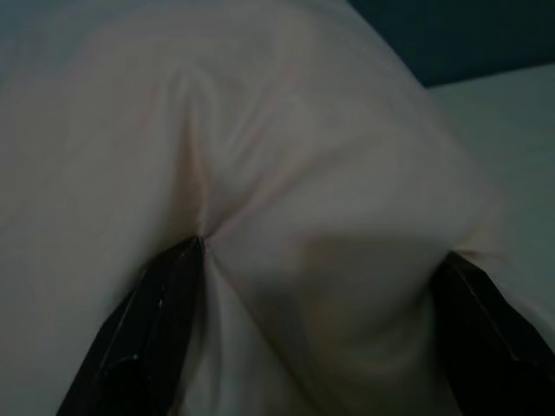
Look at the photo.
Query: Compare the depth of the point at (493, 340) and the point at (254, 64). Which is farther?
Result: The point at (254, 64).
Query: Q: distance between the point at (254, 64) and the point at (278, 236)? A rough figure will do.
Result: 6 cm.
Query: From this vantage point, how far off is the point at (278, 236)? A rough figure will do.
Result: 9 cm.
